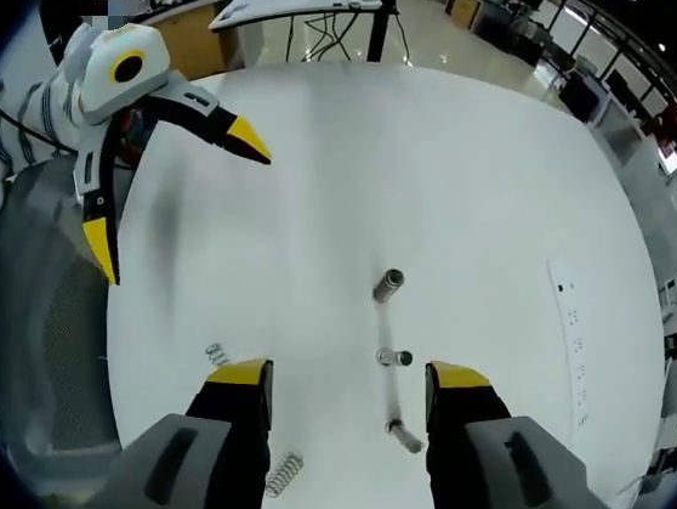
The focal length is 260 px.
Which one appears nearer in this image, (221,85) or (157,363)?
(157,363)

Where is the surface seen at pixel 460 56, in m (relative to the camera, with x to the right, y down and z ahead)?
(1.366, -2.245, 2.024)

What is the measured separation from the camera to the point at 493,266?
259 mm

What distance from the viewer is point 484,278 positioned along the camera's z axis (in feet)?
0.83

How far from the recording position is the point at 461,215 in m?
0.28

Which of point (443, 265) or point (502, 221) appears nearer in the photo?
point (443, 265)

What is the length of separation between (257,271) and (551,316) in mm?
356

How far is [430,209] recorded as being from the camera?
28.0 cm

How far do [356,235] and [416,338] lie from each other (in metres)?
0.12

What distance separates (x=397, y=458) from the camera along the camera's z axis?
180 mm

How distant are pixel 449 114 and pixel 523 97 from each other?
36.0cm

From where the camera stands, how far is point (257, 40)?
175.9 cm

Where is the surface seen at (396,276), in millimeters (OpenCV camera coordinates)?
(43, 16, 188)

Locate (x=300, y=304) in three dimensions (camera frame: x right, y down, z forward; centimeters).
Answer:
(-3.5, 4.6, 23.1)

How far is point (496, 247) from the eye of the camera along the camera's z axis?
0.27m

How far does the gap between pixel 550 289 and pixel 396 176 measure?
257 millimetres

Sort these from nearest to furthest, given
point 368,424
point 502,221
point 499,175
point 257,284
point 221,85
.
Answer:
point 368,424
point 257,284
point 502,221
point 499,175
point 221,85

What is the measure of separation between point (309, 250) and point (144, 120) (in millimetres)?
204

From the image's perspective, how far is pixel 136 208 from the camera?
25.6 cm

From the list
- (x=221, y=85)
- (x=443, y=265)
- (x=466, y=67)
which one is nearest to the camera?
(x=443, y=265)

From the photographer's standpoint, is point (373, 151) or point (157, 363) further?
point (373, 151)

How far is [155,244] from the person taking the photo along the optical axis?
9.48 inches

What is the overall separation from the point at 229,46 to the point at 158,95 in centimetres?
220.4
